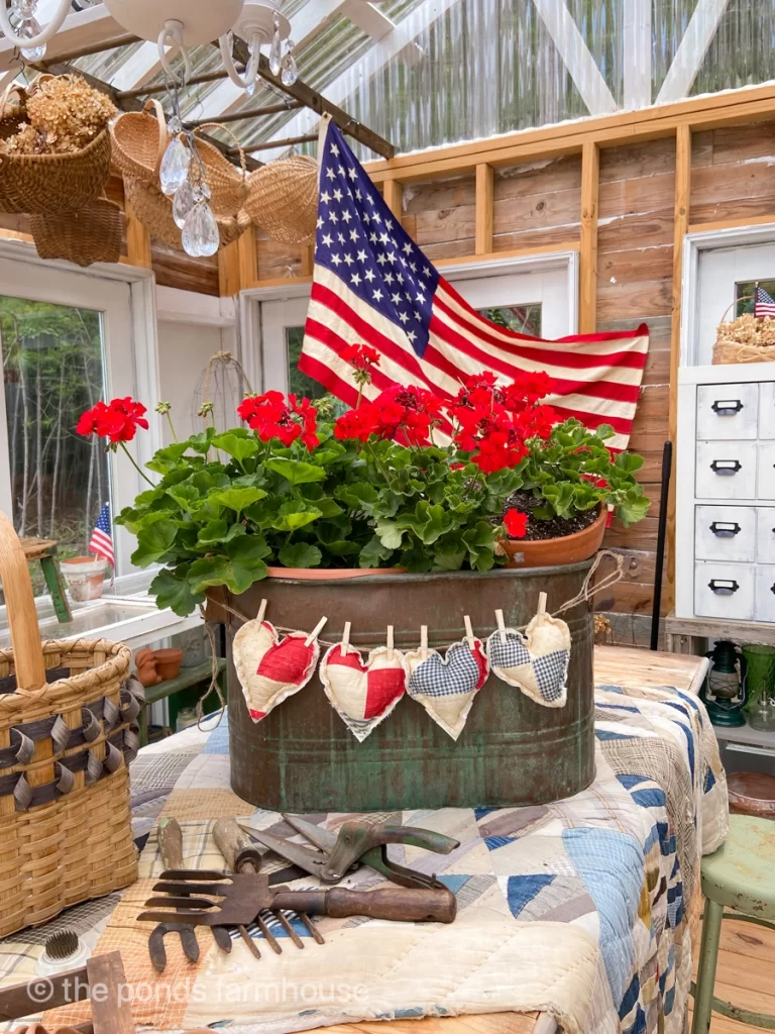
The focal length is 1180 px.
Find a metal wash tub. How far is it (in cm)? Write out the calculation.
Location: (408, 734)
Endpoints: (231, 722), (591, 682)
Span in the image = √((591 − 231)² + (722 − 682)²) = 362 px
True span ≈ 50.7 cm
Distance from the camera = focal length × true span ÷ span in the image = 1180 × 50.7 ÷ 362 = 165.3 cm
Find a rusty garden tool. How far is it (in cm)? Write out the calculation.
Location: (293, 901)
Endpoints: (146, 901), (454, 904)
Span in the image = √((454 − 146)² + (904 − 901)²) = 308 px
True span ≈ 36.3 cm
Distance from the camera = focal length × true span ÷ span in the image = 1180 × 36.3 ÷ 308 = 139.1 cm
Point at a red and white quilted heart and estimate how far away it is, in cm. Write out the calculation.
Location: (271, 664)
Endpoints: (254, 721), (275, 630)
Span in the image = √((275 − 254)² + (721 − 630)²) = 93 px
True span ≈ 12.8 cm
Distance from the camera = focal length × true span ÷ span in the image = 1180 × 12.8 ÷ 93 = 162.4 cm
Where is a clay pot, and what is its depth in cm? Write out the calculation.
Location: (330, 573)
Endpoints: (266, 574), (405, 572)
Span in the image = √((405 − 266)² + (574 − 572)²) = 139 px
True span ≈ 19.0 cm
Distance from the camera = focal length × true span ÷ span in the image = 1180 × 19.0 ÷ 139 = 161.3 cm
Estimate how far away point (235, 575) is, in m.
1.603
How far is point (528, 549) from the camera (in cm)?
167.6
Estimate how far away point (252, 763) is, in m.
1.675
